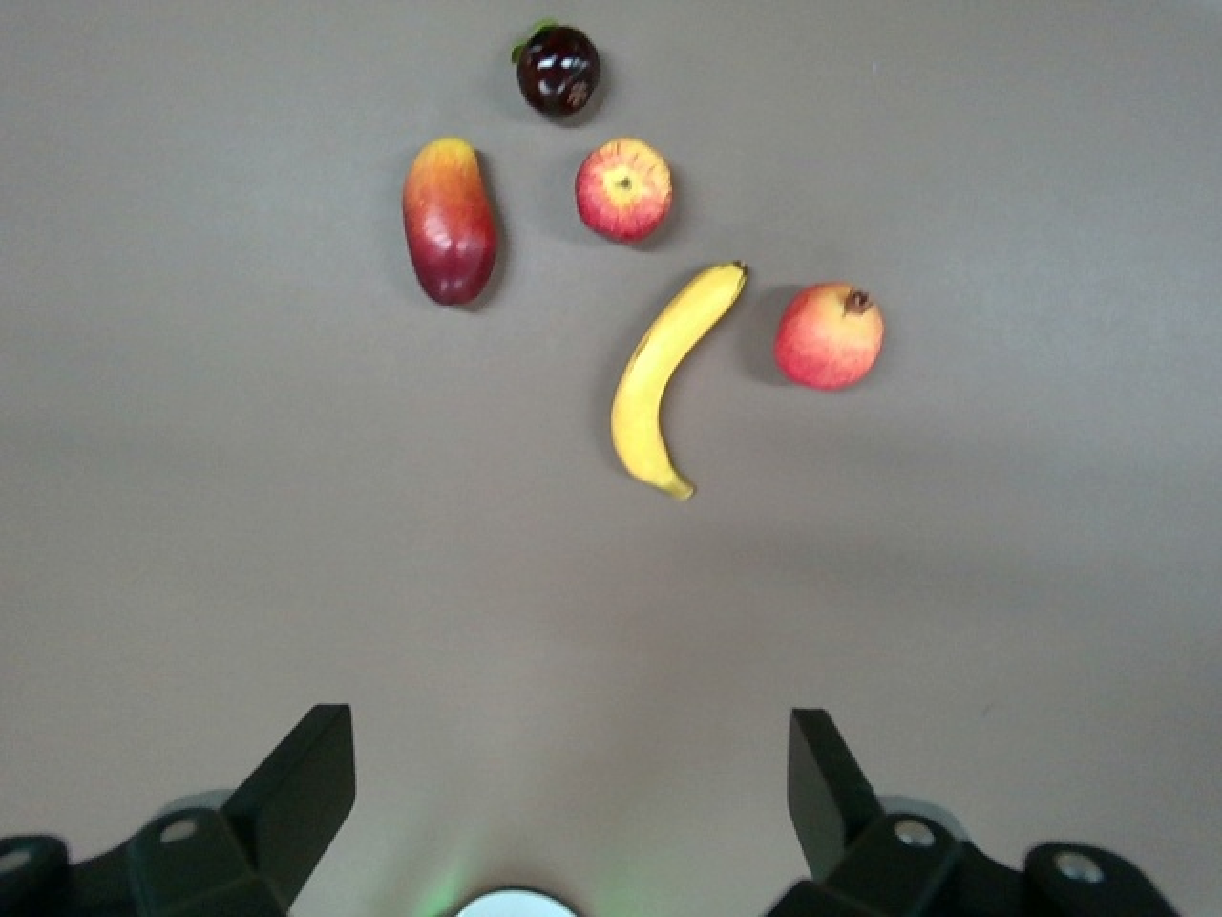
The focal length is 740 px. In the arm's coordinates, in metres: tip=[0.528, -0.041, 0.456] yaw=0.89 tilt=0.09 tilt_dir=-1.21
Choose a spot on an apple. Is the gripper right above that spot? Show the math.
Apple: pixel (829, 333)
Going straight down, the gripper lands at: (630, 454)
Gap right in the picture ≈ 0.143 m
Gap up in the picture ≈ 0.092 m
Picture right, in the arm's axes = (cos(yaw), sin(yaw)) = (cos(0.89), sin(0.89)) = (0.629, 0.777)
Picture up, in the arm's axes = (-sin(yaw), cos(yaw)) = (-0.777, 0.629)
Move = gap right × picture right + gap up × picture up = 0.143 × (0.629, 0.777) + 0.092 × (-0.777, 0.629) = (0.018, 0.169) m
Target = tip + move = (0.528, -0.041) + (0.018, 0.169) = (0.546, 0.128) m
Length of the move = √(0.018² + 0.169²) = 0.170 m
Lined up (within 0.02 m)? 0.170 ≥ 0.02, so no
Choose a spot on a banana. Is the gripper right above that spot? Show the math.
Banana: pixel (715, 287)
Going straight down, the gripper lands at: (630, 454)
Gap right in the picture ≈ 0.066 m
Gap up in the picture ≈ 0.127 m
Picture right, in the arm's axes = (cos(yaw), sin(yaw)) = (cos(0.89), sin(0.89)) = (0.629, 0.777)
Picture up, in the arm's axes = (-sin(yaw), cos(yaw)) = (-0.777, 0.629)
Move = gap right × picture right + gap up × picture up = 0.066 × (0.629, 0.777) + 0.127 × (-0.777, 0.629) = (-0.057, 0.131) m
Target = tip + move = (0.528, -0.041) + (-0.057, 0.131) = (0.471, 0.090) m
Length of the move = √((-0.057)² + 0.131²) = 0.143 m
Lined up (within 0.02 m)? 0.143 ≥ 0.02, so no
